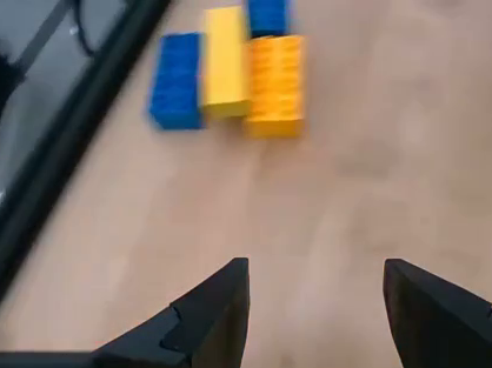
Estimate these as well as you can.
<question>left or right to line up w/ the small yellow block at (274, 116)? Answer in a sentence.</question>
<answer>It's left for the small yellow block at (274, 116).</answer>
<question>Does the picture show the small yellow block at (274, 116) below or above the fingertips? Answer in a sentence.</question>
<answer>In the picture, the small yellow block at (274, 116) is above the fingertips.</answer>
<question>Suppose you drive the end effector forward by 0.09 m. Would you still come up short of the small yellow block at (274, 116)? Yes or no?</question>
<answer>yes</answer>
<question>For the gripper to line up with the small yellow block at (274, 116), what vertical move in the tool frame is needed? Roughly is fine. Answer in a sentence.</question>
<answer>Moving 0.03 m up aligns it.</answer>
